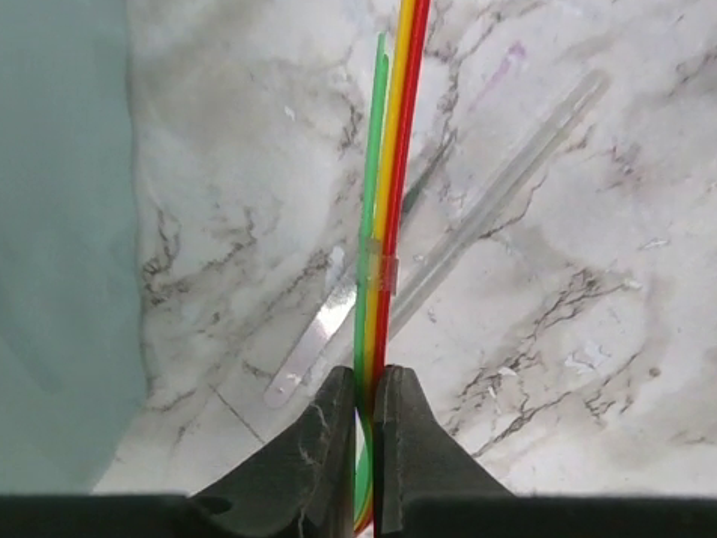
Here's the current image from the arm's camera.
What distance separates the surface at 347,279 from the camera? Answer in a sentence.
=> Seen from the camera, the surface at 347,279 lies at a depth of 237 mm.
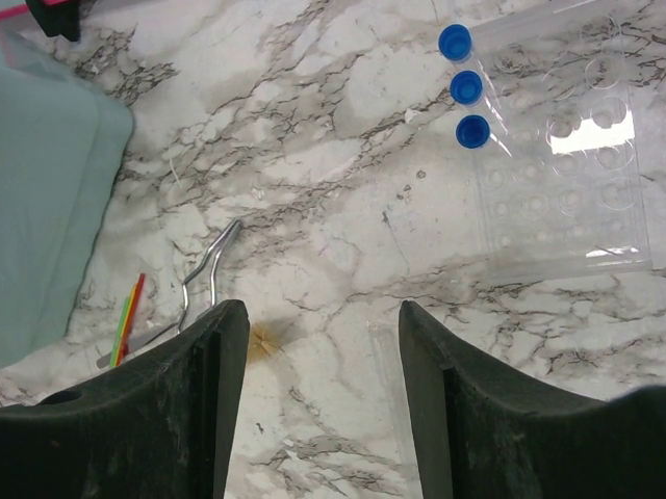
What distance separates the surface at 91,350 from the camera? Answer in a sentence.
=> Seen from the camera, the surface at 91,350 lies at a depth of 428 mm.
